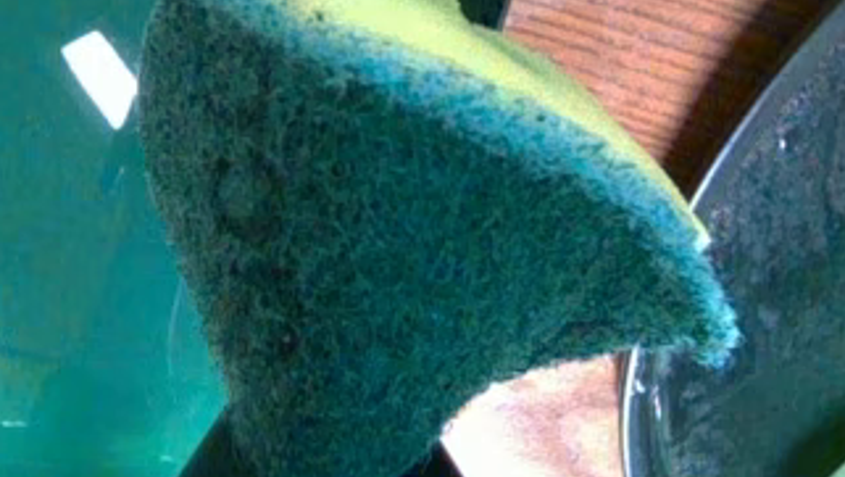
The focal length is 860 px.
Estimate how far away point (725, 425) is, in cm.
28.1
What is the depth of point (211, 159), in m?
0.073
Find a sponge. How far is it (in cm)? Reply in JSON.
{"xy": [433, 233], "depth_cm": 6.7}
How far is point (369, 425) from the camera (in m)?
0.073
